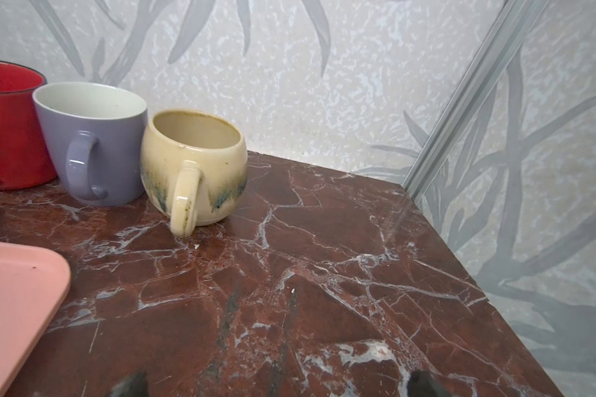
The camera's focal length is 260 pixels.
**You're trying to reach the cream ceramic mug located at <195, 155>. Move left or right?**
The answer is left.

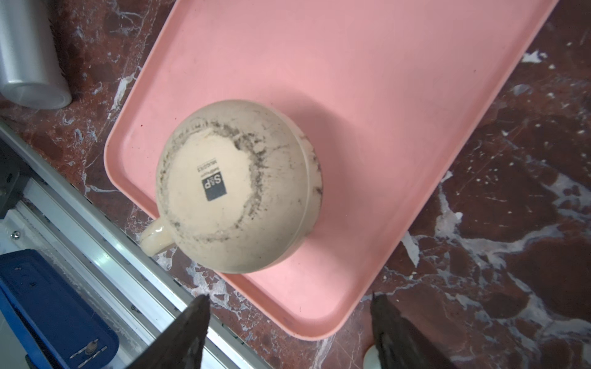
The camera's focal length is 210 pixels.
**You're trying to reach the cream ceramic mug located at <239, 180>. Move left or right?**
The answer is left.

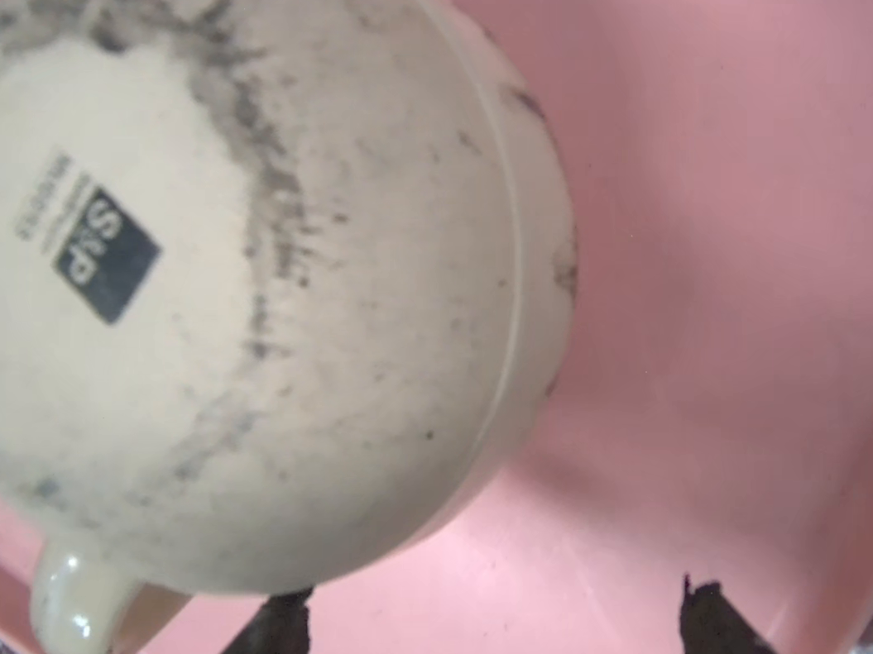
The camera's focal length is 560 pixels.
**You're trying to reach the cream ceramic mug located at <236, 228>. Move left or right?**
The answer is left.

